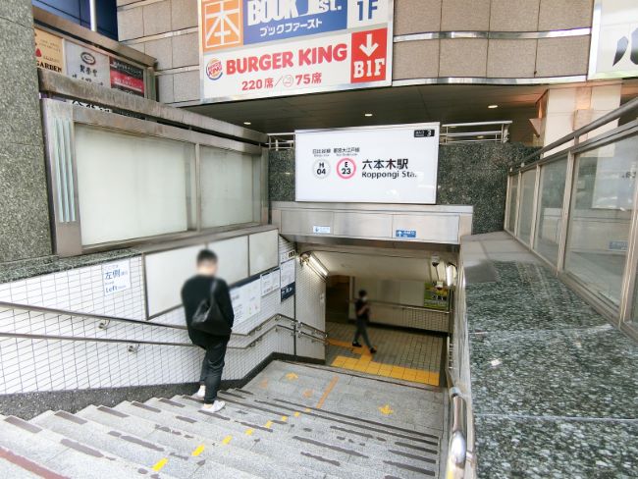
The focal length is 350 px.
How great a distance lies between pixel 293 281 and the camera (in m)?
6.59

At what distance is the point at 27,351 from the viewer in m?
2.56

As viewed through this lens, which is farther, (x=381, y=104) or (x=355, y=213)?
(x=381, y=104)

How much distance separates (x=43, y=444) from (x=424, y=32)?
6.55 meters

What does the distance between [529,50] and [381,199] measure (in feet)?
10.5

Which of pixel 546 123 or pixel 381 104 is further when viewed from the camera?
pixel 381 104

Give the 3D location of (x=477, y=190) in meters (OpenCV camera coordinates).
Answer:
(2.29, -0.70, 5.09)

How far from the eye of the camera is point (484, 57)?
5457mm

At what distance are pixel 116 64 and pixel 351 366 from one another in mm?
8108

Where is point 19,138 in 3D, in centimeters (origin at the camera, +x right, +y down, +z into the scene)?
(-236, -79, 277)

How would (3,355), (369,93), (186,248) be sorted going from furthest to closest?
(369,93) → (3,355) → (186,248)

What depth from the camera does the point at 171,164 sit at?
2.52 m

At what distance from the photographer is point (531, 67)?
17.7 feet

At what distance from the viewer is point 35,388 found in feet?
8.59

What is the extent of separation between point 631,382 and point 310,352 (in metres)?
6.81

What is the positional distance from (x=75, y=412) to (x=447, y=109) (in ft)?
25.4

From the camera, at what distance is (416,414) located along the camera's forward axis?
14.0 feet

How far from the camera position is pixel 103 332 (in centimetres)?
304

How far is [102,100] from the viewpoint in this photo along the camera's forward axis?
326 cm

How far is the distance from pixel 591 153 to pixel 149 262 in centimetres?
277

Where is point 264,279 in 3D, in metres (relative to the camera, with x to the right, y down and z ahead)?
(-0.76, 0.55, 4.89)

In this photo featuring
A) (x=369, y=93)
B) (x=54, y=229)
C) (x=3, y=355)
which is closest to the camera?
(x=3, y=355)
